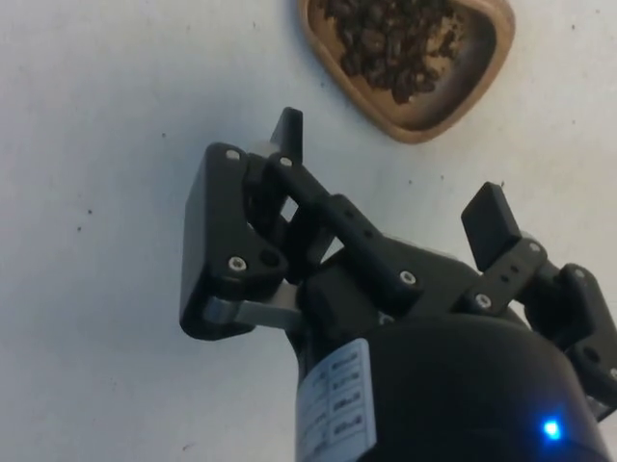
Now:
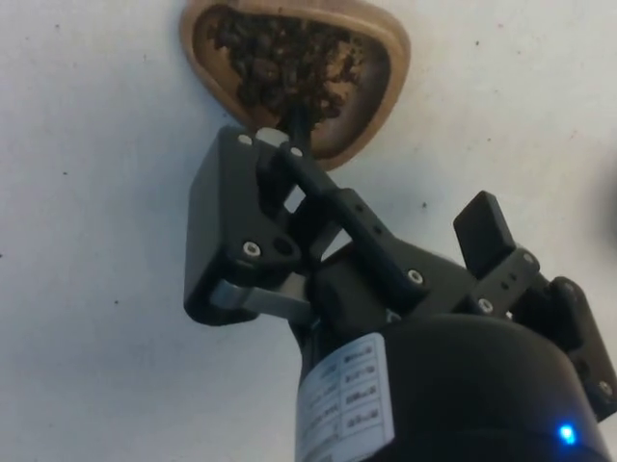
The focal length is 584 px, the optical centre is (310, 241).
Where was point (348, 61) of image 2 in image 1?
[449, 36]
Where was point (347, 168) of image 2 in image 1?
[432, 144]
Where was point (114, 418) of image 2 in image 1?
[174, 379]
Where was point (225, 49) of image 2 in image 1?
[332, 19]
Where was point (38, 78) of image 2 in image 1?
[152, 39]
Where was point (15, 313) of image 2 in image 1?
[97, 268]
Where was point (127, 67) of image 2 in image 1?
[238, 33]
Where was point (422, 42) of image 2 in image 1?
[521, 23]
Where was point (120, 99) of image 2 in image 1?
[226, 64]
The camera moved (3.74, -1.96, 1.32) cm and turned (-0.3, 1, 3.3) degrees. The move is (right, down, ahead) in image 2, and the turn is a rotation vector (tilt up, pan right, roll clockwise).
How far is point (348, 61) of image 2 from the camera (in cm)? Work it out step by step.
Match in image 1: (449, 36)
Lens distortion: small
Without the rotation = (449, 36) rotated by (0.3, -1, -3.3) degrees = (426, 26)
Disparity in x = 426 - 348 = 78 px
Pixels from centre = 426 - 310 = 116 px
Depth = (focal length × move right - pixels from centre × move ahead) / disparity = (584 × 3.74 - 116 × 1.32) / 78 = (2184.16 - 153.12) / 78 = 2031.04 / 78 = 26.0 cm
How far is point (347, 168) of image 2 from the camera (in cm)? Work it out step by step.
Match in image 1: (432, 144)
Lens distortion: small
Without the rotation = (432, 144) rotated by (0.3, -1, -3.3) degrees = (416, 135)
Disparity in x = 416 - 347 = 69 px
Pixels from centre = 416 - 310 = 106 px
Depth = (focal length × move right - pixels from centre × move ahead) / disparity = (584 × 3.74 - 106 × 1.32) / 69 = (2184.16 - 139.92) / 69 = 2044.24 / 69 = 29.6 cm
